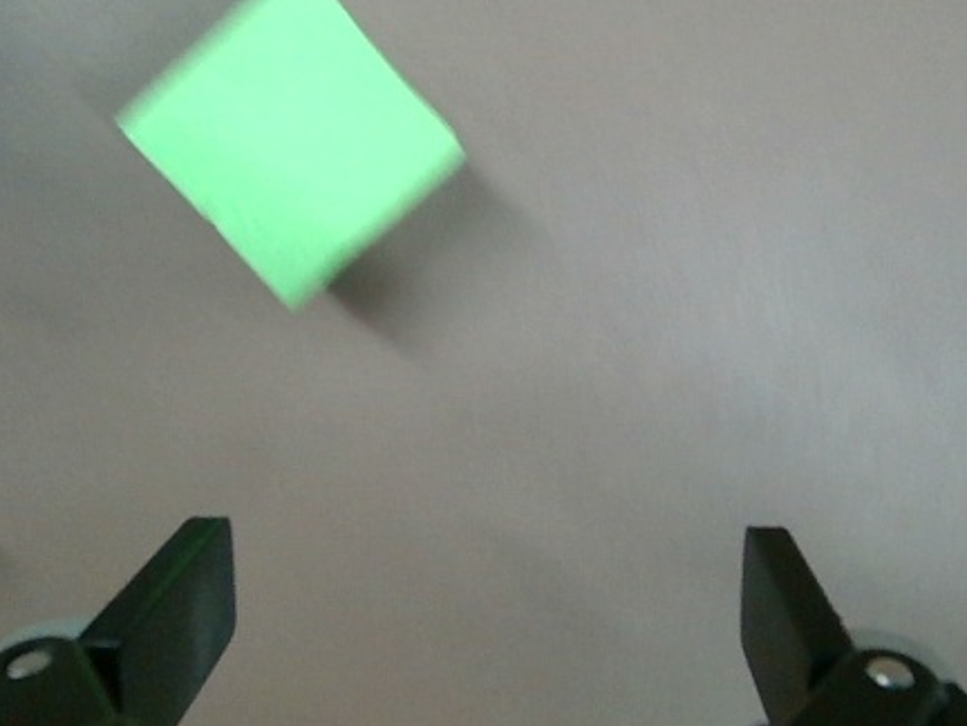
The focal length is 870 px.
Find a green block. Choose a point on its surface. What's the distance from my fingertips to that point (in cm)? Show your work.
Where the fingertips would meet: at (489, 571), depth ≈ 16.4 cm
Green block: at (280, 126), depth ≈ 21.0 cm
Ahead = object depth - fingertip depth = 21.0 - 16.4 = 4.6 cm
Right of the fingertips ≈ -5.3 cm
Down from the fingertips ≈ -9.0 cm
Total distance = √(ahead² + right² + down²) = √(4.6² + (-5.3)² + (-9.0)²) = 11.4 cm
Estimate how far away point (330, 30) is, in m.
0.209
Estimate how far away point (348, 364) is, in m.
0.279
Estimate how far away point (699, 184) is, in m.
0.292
